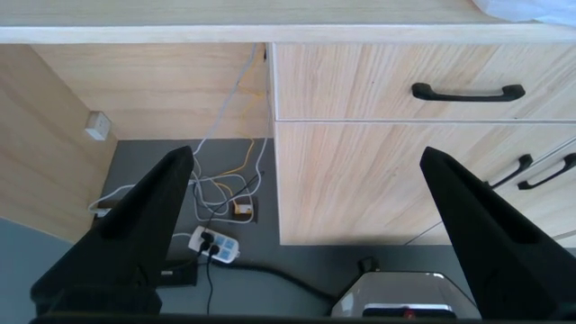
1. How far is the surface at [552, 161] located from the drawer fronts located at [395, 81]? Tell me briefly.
378 mm
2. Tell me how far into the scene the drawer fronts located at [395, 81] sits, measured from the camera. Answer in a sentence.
The drawer fronts located at [395, 81] sit about 336 mm away.
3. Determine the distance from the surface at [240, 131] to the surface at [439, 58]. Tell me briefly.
Somewhere around 921 mm.
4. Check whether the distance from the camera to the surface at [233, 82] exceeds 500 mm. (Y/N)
Y
